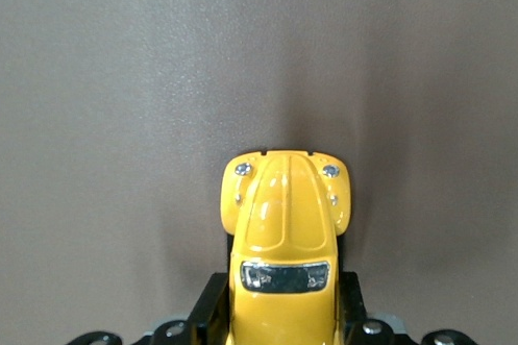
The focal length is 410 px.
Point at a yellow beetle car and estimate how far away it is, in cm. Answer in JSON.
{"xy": [286, 206], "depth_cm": 13.3}
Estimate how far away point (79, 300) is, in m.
0.17
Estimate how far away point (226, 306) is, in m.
0.15
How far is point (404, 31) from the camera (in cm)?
15.2
